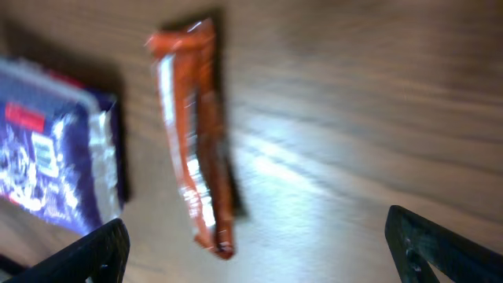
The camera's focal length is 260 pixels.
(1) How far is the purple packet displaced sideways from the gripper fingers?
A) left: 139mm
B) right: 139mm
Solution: A
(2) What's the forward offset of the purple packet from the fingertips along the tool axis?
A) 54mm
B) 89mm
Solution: B
